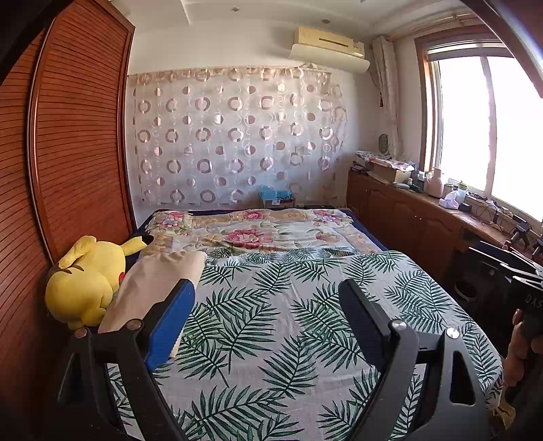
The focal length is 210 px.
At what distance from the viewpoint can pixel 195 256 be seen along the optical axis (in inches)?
16.76

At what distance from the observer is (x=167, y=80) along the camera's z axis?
5.025 ft

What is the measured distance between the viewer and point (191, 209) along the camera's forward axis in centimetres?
209.9

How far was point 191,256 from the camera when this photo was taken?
0.417 metres

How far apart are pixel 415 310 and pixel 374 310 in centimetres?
35.7

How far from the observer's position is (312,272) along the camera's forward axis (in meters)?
0.436

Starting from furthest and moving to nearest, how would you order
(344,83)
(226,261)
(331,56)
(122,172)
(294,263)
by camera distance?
1. (344,83)
2. (331,56)
3. (122,172)
4. (226,261)
5. (294,263)

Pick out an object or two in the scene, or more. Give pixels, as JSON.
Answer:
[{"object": "yellow plush toy", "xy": [85, 282]}]

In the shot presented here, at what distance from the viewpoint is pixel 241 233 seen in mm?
1233

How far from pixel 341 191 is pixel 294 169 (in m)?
0.627

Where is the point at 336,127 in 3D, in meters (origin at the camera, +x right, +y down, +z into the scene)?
(0.752, -1.073, 1.964)

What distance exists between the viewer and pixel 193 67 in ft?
5.039

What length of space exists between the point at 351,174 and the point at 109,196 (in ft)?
7.333

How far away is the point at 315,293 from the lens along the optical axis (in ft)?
1.231

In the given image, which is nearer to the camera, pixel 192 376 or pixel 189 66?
pixel 192 376

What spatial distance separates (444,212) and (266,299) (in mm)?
1384

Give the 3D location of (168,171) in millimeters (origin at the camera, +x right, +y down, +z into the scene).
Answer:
(-984, -574, 1918)

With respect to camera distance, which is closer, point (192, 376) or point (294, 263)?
point (192, 376)
